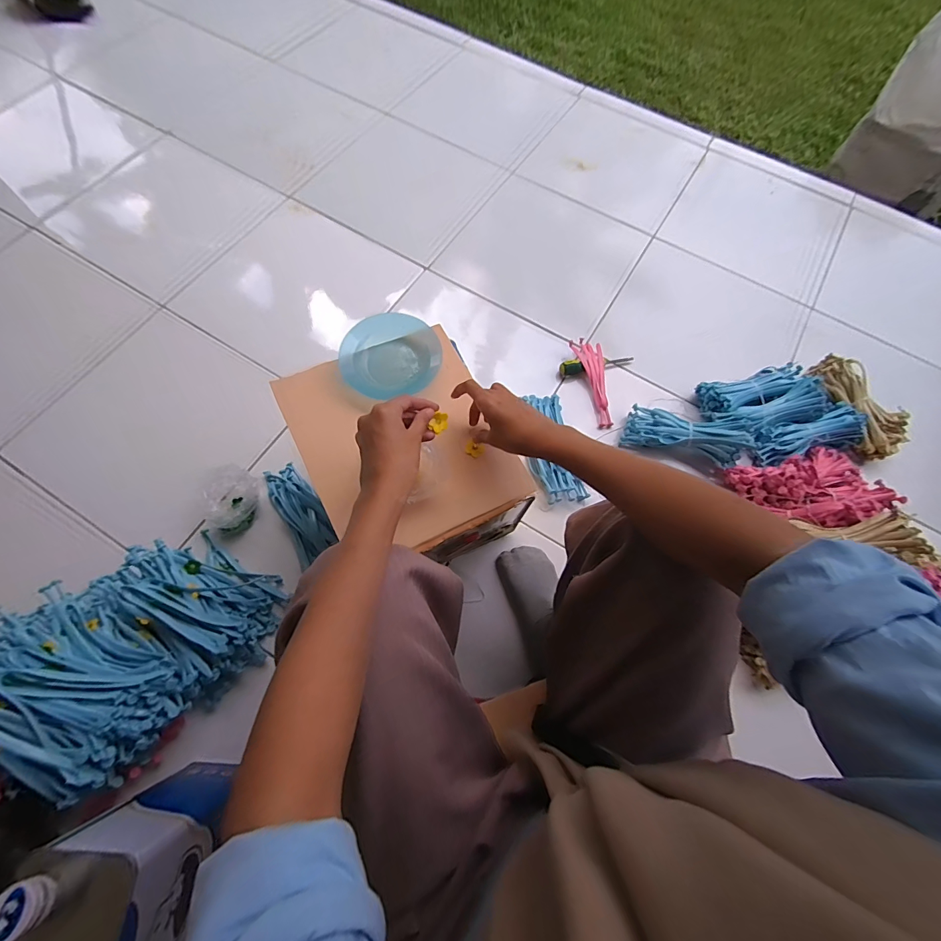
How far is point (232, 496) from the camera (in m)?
0.68
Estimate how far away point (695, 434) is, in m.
0.75
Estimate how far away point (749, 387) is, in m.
0.80
